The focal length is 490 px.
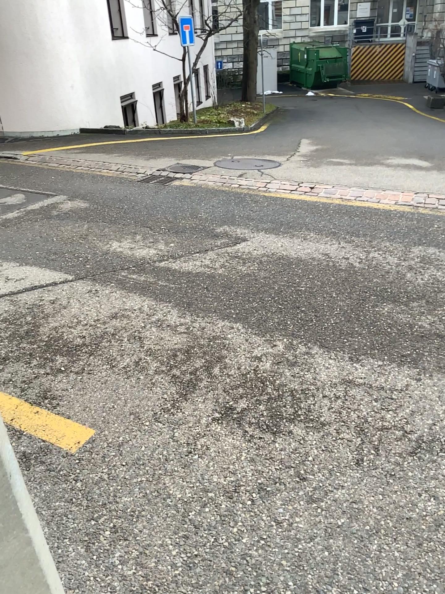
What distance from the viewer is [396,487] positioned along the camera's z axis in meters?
1.95

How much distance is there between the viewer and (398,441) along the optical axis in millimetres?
2170

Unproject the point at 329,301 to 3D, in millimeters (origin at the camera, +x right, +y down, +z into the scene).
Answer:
(730, 75, 3342)

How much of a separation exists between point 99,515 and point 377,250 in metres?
3.11

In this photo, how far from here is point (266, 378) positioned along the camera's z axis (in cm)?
260

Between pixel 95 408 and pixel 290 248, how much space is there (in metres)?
2.35

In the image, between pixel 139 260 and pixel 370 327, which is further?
pixel 139 260

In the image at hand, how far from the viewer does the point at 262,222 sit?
4.77 m

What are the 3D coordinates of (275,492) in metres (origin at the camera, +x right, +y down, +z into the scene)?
(0.21, 0.79, 1.94)

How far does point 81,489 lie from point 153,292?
1.74 meters

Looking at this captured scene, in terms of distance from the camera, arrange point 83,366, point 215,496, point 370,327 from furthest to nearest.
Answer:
1. point 370,327
2. point 83,366
3. point 215,496

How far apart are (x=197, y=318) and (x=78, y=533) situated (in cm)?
160

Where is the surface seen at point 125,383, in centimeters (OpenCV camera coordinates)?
(-50, 48, 258)

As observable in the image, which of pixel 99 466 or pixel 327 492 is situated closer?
pixel 327 492

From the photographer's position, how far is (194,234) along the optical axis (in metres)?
4.54

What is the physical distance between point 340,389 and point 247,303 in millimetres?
1026

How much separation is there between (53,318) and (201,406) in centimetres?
133

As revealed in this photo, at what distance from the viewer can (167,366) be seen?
8.87ft

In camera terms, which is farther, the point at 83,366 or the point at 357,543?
the point at 83,366

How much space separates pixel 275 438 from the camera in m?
2.20

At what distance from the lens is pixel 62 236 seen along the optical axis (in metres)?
4.53

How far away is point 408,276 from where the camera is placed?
367cm

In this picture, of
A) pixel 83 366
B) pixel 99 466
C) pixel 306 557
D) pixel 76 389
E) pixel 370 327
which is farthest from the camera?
pixel 370 327
